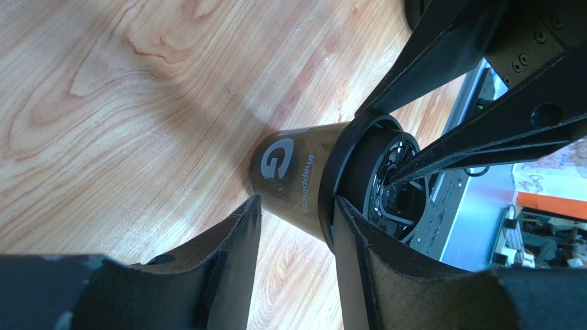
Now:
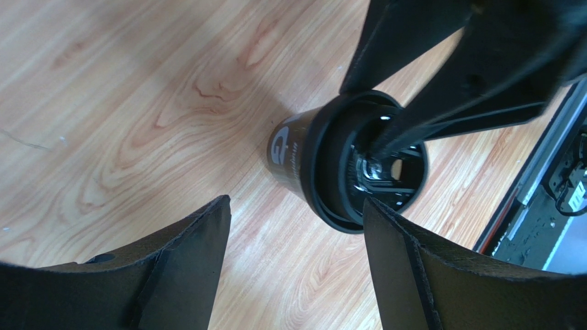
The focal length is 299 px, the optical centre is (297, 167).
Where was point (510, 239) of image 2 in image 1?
[433, 201]
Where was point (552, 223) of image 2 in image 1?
[459, 184]
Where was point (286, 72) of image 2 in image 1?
[242, 30]
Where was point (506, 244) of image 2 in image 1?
[431, 206]
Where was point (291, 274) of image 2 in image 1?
[258, 268]
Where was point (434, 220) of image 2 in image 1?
hidden
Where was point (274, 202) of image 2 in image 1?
[236, 188]
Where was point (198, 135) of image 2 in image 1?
[136, 109]
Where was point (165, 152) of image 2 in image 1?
[89, 133]
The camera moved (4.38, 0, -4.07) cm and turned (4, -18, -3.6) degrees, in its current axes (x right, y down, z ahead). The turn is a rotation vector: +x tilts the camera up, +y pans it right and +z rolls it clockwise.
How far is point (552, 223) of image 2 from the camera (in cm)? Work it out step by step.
Same point in image 1: (459, 184)
Lens distortion: small
Corrected for the turn = (459, 184) rotated by (-4, 18, 3.6) degrees = (611, 230)
Shift in x = 611 − 552 = 59 px
Pixels from centre = 611 − 297 = 314 px
Depth = (focal length × move right − pixels from centre × move ahead) ÷ shift = (299 × 4.38 − 314 × (-4.07)) ÷ 59 = (1309.62 − (-1277.98)) ÷ 59 = 2587.6 ÷ 59 = 43.9 cm
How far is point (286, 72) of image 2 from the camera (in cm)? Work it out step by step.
Same point in image 1: (242, 30)
Lens distortion: small
Corrected for the turn = (242, 30) rotated by (-4, 18, 3.6) degrees = (345, 55)
Shift in x = 345 − 286 = 59 px
Pixels from centre = 345 − 297 = 48 px
Depth = (focal length × move right − pixels from centre × move ahead) ÷ shift = (299 × 4.38 − 48 × (-4.07)) ÷ 59 = (1309.62 − (-195.36)) ÷ 59 = 1504.98 ÷ 59 = 25.5 cm
